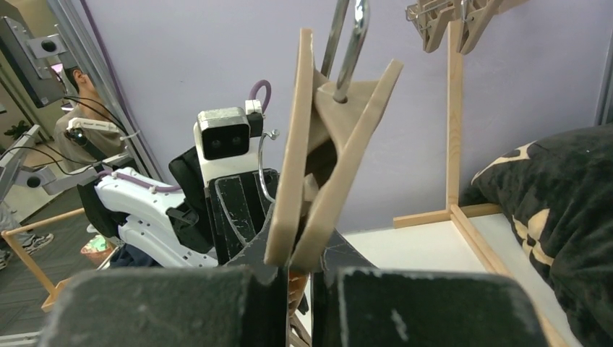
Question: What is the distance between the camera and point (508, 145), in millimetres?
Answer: The z-distance from the camera to point (508, 145) is 687 millimetres.

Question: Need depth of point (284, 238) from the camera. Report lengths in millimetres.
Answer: Along the camera's viewing axis, point (284, 238) is 83 millimetres out.

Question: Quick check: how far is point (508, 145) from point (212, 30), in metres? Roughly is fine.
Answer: The segment joining point (508, 145) and point (212, 30) has a length of 0.68 metres.

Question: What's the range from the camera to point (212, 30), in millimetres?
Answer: Point (212, 30) lies at roughly 626 millimetres from the camera.

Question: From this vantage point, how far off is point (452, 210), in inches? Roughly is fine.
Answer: The range from the camera to point (452, 210) is 28 inches.

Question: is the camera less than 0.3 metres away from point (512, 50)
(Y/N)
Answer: N

